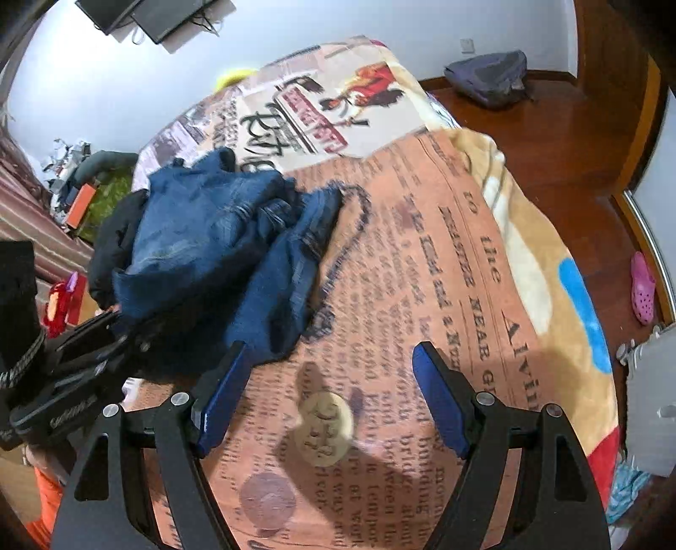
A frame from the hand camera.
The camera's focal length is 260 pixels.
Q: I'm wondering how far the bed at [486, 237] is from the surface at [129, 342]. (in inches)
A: approx 9.5 inches
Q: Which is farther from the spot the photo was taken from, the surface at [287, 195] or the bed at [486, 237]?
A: The surface at [287, 195], by depth.
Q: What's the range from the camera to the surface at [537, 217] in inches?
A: It's roughly 7.2 inches from the lens.
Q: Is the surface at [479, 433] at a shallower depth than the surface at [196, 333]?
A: Yes
